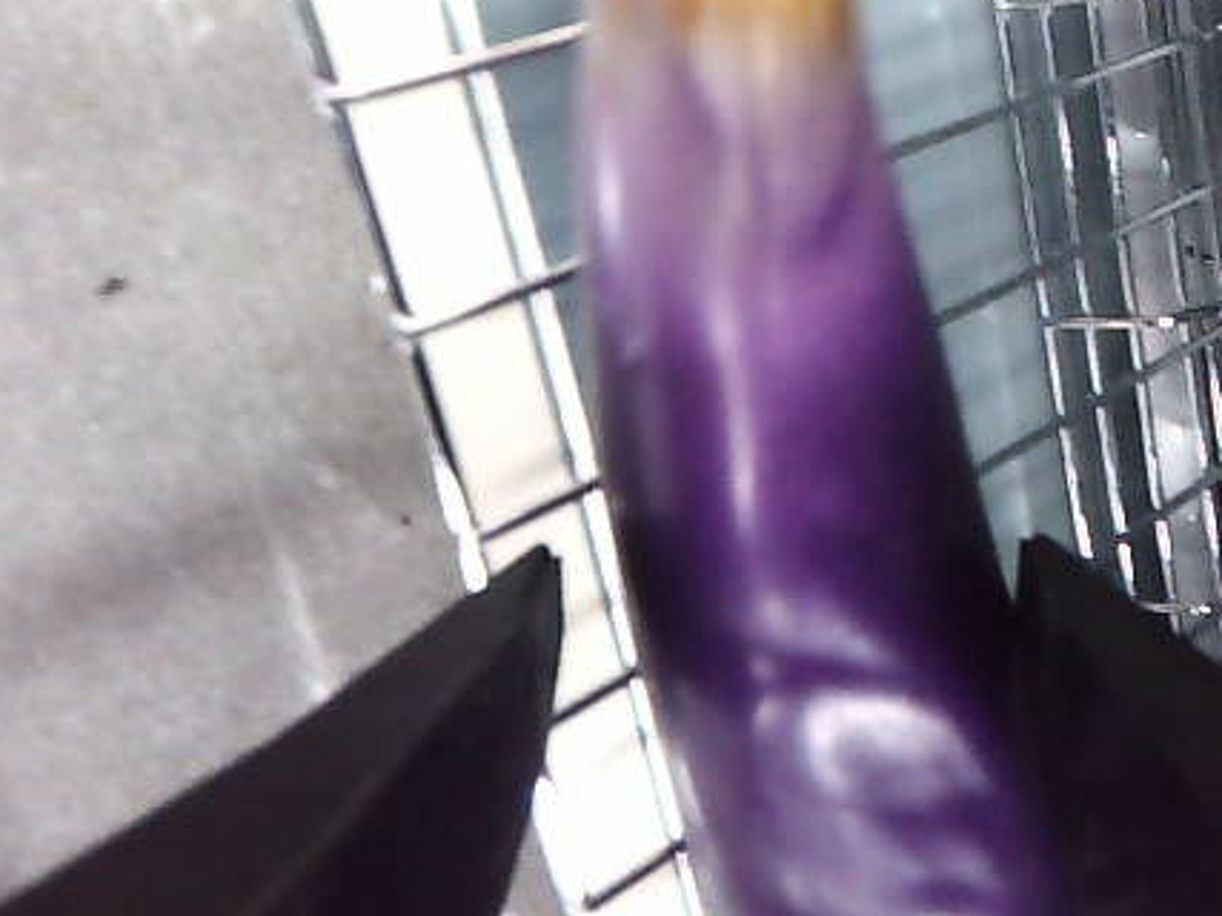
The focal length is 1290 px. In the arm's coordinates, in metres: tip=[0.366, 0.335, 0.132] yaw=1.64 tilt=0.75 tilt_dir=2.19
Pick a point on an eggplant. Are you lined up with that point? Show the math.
Eggplant: pixel (794, 450)
Where the gripper would land if lowered straight down: (797, 583)
Gap right in the picture ≈ -0.007 m
Gap up in the picture ≈ 0.015 m
Picture right, in the arm's axes = (cos(yaw), sin(yaw)) = (cos(1.64), sin(1.64)) = (-0.069, 0.998)
Picture up, in the arm's axes = (-sin(yaw), cos(yaw)) = (-0.998, -0.069)
Move = gap right × picture right + gap up × picture up = -0.007 × (-0.069, 0.998) + 0.015 × (-0.998, -0.069) = (-0.014, -0.008) m
Goal = tip + move = (0.366, 0.335) + (-0.014, -0.008) = (0.352, 0.327) m
Length of the move = √((-0.014)² + (-0.008)²) = 0.016 m
Lined up (within 0.02 m)? 0.016 < 0.02, so yes
